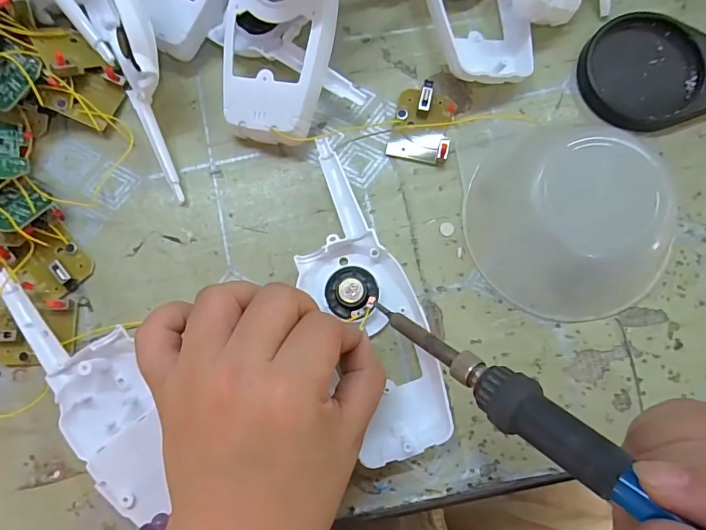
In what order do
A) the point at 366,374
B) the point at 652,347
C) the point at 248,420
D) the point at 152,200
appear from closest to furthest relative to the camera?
the point at 248,420, the point at 366,374, the point at 652,347, the point at 152,200

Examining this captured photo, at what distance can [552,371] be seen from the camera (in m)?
0.230

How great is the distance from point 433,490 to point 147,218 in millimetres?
214

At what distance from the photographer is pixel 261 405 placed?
153 millimetres

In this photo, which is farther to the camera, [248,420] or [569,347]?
[569,347]

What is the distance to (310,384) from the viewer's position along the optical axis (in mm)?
159

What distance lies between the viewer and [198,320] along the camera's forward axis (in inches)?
6.85

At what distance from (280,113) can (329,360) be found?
0.139 meters

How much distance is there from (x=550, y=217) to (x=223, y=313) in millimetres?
164

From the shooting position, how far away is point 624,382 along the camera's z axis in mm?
228

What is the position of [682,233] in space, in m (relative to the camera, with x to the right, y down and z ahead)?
(0.177, -0.017, 0.239)

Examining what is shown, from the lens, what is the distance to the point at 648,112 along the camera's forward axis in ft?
0.806

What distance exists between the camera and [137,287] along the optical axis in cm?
24.8

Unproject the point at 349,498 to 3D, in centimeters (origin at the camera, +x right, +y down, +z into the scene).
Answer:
(-0.2, 11.8, 22.4)

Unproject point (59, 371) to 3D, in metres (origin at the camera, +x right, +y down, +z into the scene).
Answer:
(-0.148, 0.053, 0.224)

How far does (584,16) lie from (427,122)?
115 mm

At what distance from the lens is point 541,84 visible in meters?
0.259

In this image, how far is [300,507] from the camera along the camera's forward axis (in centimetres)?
16.0

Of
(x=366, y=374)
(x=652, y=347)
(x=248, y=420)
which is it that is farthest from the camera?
(x=652, y=347)

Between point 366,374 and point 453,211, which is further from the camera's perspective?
point 453,211

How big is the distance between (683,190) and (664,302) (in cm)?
6.3

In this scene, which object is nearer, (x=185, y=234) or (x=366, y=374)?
(x=366, y=374)
